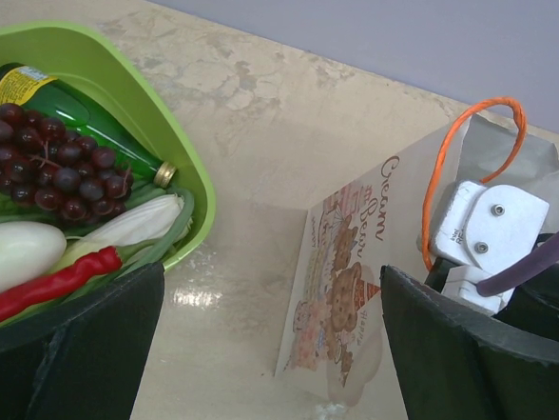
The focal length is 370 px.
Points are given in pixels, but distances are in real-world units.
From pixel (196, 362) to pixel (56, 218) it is two hundred two millimetres.
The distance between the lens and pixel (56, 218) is three hundred thirty-five millimetres.
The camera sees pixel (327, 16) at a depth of five hundred nine millimetres.
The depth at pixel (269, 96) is five hundred twenty-six millimetres.
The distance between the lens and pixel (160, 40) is four hundred ninety-five millimetres.
